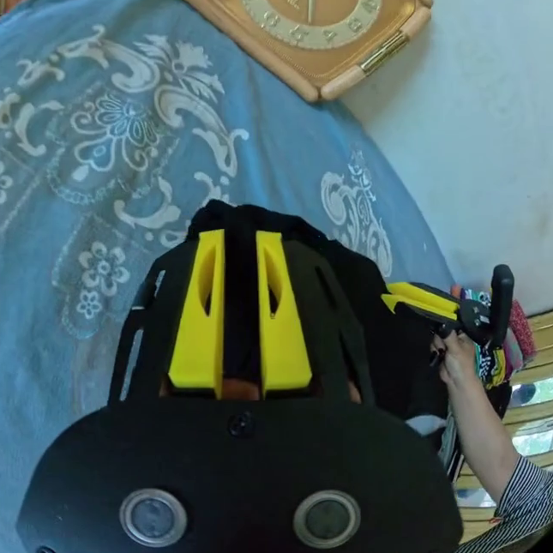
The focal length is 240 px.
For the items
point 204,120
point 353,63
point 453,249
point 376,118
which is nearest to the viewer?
point 204,120

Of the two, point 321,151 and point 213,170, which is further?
point 321,151

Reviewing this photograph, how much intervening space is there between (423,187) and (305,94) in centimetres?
54.0

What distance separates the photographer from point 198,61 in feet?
0.742

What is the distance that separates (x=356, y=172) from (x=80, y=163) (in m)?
0.466

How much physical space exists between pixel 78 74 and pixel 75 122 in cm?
6.7

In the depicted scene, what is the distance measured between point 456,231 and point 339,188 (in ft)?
2.413

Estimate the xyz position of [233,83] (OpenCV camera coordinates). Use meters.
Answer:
(-0.051, -0.265, 0.262)

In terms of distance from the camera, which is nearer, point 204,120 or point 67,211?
point 67,211

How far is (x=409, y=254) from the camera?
0.581m

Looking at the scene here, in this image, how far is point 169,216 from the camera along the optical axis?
186mm

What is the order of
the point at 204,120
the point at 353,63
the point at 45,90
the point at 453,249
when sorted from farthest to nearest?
the point at 453,249, the point at 353,63, the point at 204,120, the point at 45,90

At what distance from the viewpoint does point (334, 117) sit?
1.461ft

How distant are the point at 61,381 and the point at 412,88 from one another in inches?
31.03

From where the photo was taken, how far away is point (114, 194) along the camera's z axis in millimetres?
154

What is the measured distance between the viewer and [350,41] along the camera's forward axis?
0.302 meters

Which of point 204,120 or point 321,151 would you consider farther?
point 321,151

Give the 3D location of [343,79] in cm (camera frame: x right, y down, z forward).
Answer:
(13.9, -35.2, 34.3)

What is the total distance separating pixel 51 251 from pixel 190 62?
0.938ft

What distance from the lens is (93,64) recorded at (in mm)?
132

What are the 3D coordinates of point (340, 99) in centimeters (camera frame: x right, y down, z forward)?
(18.2, -43.9, 50.4)

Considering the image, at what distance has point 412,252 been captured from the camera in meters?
0.607

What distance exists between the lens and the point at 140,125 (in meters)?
0.171
